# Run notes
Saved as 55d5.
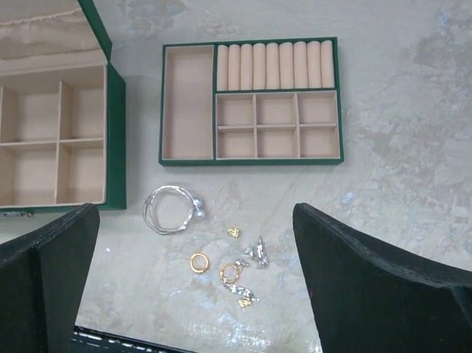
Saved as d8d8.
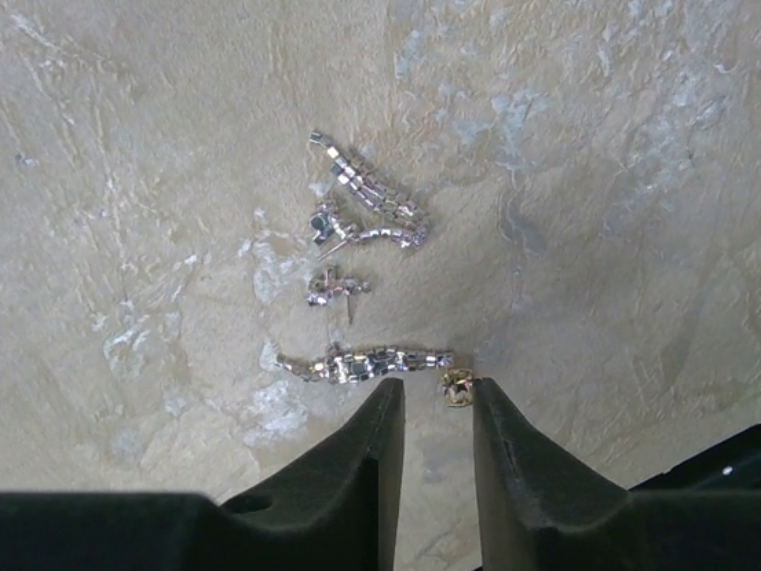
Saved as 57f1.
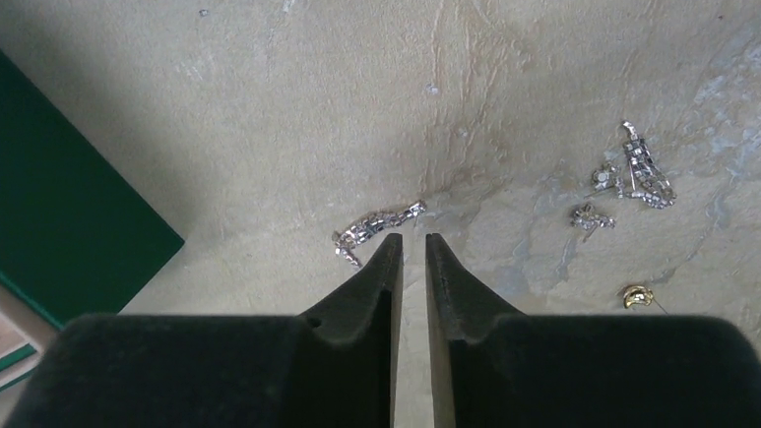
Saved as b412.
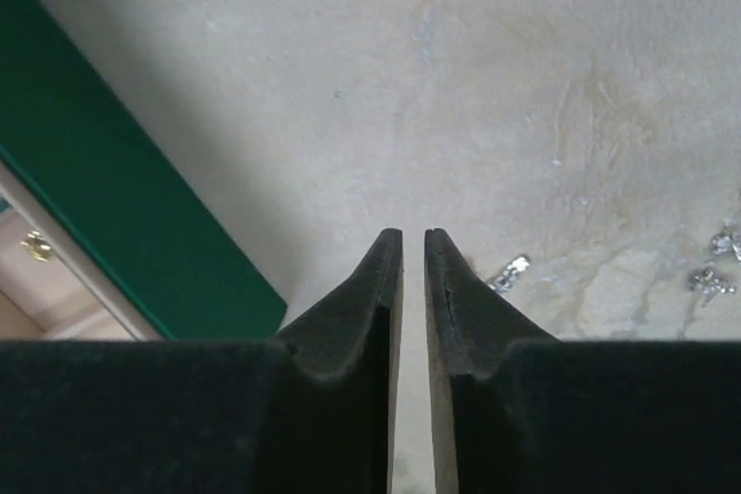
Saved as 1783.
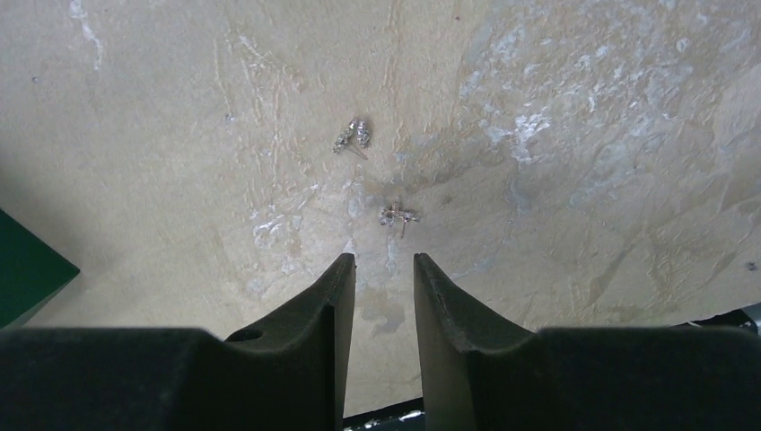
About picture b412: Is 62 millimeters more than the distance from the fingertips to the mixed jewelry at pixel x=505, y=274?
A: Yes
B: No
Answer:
B: No
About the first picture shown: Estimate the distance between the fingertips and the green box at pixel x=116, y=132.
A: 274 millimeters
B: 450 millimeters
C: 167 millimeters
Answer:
A: 274 millimeters
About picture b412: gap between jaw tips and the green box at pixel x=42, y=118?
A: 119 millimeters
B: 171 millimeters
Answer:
A: 119 millimeters
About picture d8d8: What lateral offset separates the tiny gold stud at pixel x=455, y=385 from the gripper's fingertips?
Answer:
5 millimeters right
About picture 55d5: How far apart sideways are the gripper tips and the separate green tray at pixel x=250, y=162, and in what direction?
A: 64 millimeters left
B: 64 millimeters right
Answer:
B: 64 millimeters right
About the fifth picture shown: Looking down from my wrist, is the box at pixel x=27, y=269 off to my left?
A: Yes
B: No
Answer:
A: Yes
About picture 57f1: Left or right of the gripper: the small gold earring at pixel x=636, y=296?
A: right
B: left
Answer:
A: right
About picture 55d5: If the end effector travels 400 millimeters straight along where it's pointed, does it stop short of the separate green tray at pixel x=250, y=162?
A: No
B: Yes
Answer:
A: No
